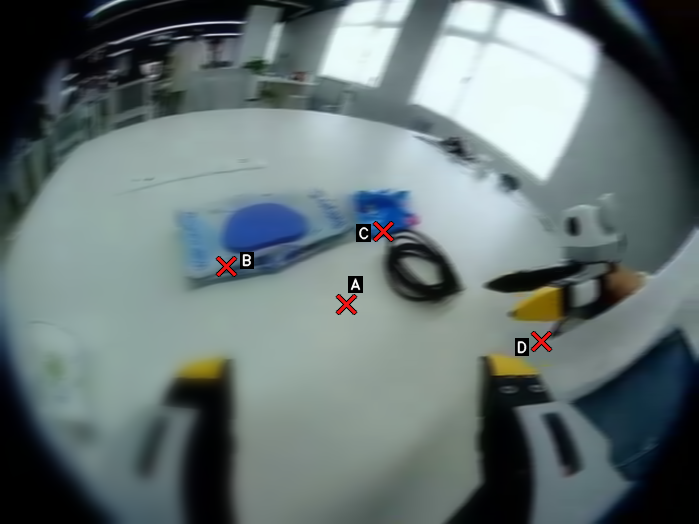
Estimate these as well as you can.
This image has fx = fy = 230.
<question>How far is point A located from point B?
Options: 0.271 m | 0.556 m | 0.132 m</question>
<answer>0.132 m</answer>
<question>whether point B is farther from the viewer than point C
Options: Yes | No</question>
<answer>No</answer>
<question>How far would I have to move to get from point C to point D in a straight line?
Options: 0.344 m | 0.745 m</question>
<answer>0.344 m</answer>
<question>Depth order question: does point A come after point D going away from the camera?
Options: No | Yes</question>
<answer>No</answer>
